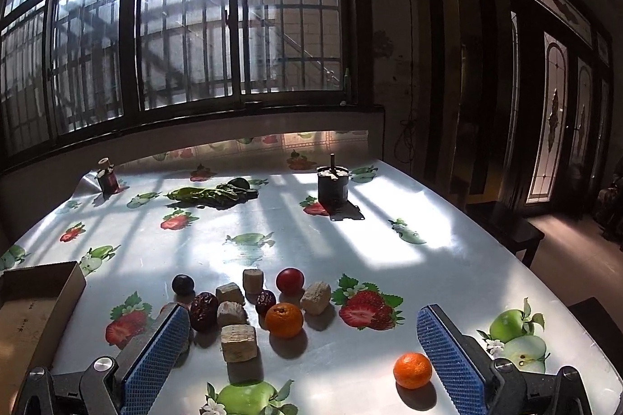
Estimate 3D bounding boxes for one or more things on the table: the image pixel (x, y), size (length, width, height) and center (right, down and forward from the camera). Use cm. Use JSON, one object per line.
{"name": "beige cube", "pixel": [238, 342], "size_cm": [3.0, 2.4, 2.9], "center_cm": [-6.1, 12.1, 21.2]}
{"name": "orange tangerine", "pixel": [283, 320], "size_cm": [3.2, 2.5, 2.9], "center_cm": [-2.4, 10.7, 23.8]}

